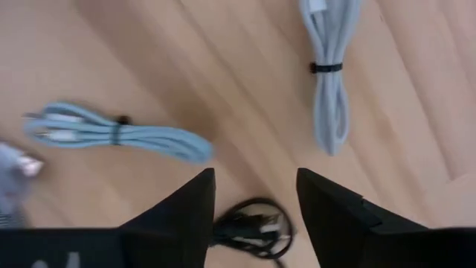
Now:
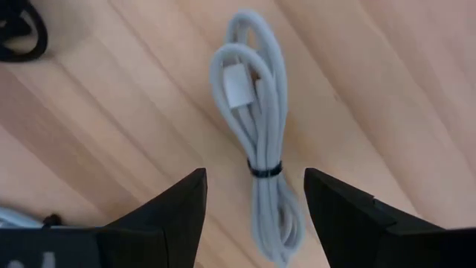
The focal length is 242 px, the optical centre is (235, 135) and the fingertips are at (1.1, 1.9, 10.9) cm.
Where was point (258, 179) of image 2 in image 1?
[324, 74]
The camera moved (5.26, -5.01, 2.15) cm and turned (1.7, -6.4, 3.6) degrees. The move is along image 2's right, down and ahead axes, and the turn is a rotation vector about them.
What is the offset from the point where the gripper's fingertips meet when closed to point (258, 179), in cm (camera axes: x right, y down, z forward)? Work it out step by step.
In image 1: (324, 74)
Lens distortion: small
Without the rotation = (324, 74) rotated by (-1.7, 6.4, -3.6) degrees = (351, 72)
Shift in y = 72 − 179 = -107 px
Pixels from centre = 72 − 135 = -63 px
Depth = (focal length × move down − pixels from centre × move ahead) / shift = (242 × (-5.01) − (-63) × 2.15) / (-107) = (-1212.42 − (-135.45)) / (-107) = -1076.97 / (-107) = 10.1 cm
Right of the camera = (x − centre x) × depth / focal length = (258 − 235) × 10.1 / 242 = 1.0 cm
Down from the camera = (y − centre y) × depth / focal length = (179 − 135) × 10.1 / 242 = 1.8 cm
From the fingertips = (right, down, depth) − fingertips = (1.0, 1.8, 10.1) − (1.1, 1.9, 10.9) = (-0.1, -0.1, -0.8) cm
Between the fingers? yes
